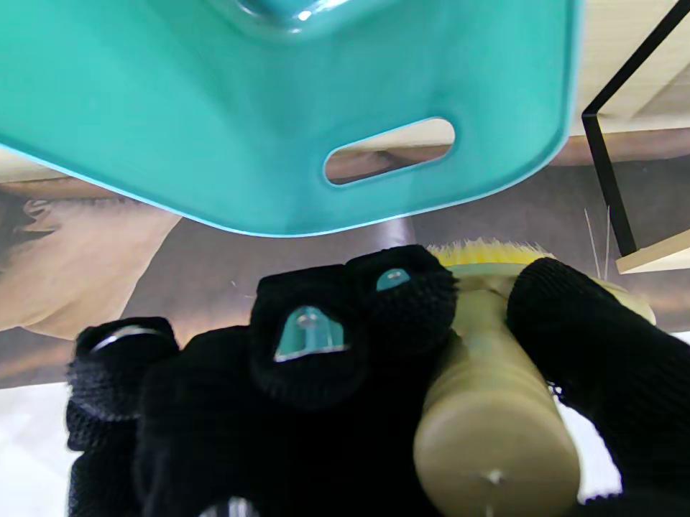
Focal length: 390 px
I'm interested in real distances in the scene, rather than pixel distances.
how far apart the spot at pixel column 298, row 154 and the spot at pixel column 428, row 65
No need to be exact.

~87 mm

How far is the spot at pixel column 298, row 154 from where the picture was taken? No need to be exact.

~235 mm

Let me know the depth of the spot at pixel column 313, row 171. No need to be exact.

~230 mm

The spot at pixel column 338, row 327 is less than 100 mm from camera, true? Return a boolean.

true

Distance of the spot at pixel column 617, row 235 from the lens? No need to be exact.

~380 mm

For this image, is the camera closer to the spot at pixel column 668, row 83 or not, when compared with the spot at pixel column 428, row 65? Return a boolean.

false

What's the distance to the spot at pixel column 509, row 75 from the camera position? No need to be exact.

~172 mm

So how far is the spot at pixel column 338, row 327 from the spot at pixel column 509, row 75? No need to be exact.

~160 mm

